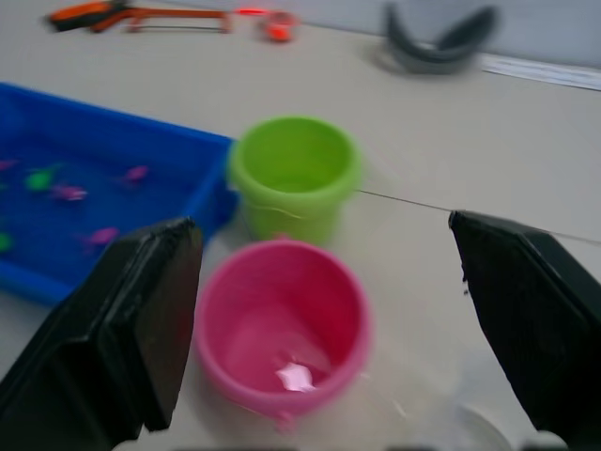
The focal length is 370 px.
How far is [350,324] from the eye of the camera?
232mm

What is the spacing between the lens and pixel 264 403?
0.612 ft

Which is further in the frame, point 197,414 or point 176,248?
point 197,414

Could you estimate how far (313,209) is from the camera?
0.28 metres

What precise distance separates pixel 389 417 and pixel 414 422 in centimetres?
1.7

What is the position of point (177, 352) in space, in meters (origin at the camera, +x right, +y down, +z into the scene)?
(-0.026, 0.028, 0.078)

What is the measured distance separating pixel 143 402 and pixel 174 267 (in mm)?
25

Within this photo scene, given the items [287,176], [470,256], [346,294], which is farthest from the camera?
[287,176]

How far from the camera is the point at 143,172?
0.38 meters

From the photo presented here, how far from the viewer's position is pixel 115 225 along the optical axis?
13.30 inches

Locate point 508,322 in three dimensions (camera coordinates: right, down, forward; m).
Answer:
(0.043, 0.021, 0.075)

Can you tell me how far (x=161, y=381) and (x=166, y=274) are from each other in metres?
0.02

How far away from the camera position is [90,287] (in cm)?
6.1

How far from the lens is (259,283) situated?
10.07 inches

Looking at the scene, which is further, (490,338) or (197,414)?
(197,414)

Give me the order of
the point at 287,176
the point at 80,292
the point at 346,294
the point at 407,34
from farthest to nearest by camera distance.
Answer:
the point at 407,34 → the point at 287,176 → the point at 346,294 → the point at 80,292

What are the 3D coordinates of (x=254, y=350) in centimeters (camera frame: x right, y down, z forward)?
(-3.3, 9.1, 26.1)

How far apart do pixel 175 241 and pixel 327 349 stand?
209 mm

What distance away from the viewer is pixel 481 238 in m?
0.08

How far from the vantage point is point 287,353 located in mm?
262

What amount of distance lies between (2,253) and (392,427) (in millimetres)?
342

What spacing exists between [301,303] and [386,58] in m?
0.48

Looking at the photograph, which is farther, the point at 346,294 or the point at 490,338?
the point at 346,294
